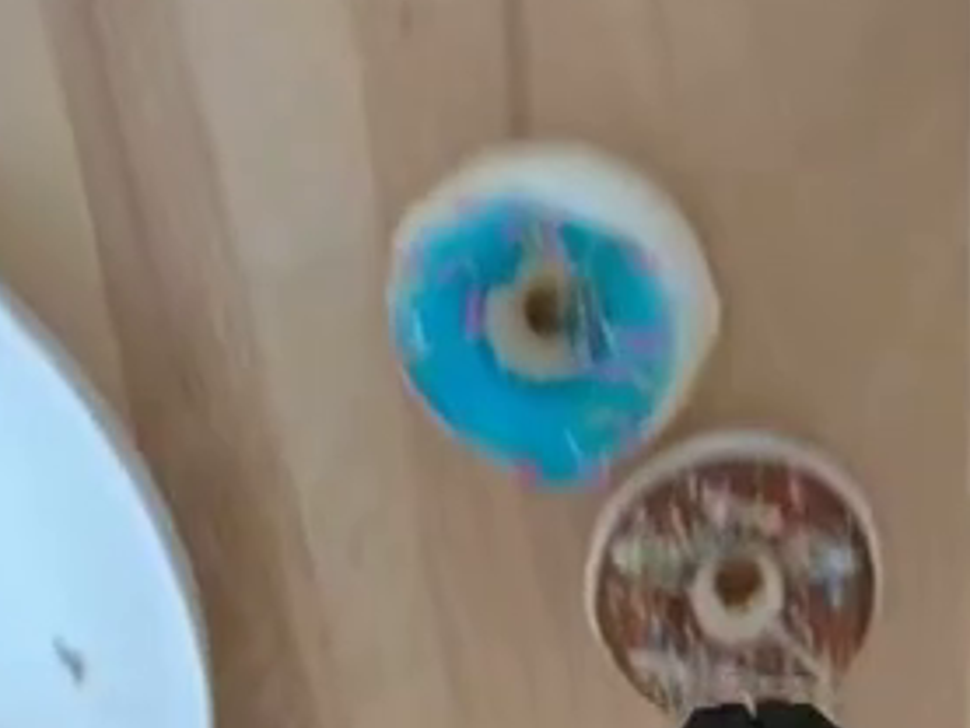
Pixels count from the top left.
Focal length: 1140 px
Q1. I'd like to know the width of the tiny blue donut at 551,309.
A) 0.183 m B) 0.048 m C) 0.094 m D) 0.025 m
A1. B)

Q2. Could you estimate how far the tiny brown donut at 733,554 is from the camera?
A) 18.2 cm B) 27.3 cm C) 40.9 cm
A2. A)

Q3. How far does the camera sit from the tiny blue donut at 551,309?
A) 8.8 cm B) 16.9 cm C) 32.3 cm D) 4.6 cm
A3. B)

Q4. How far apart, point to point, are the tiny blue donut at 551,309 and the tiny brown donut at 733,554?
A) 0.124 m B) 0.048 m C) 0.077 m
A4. B)

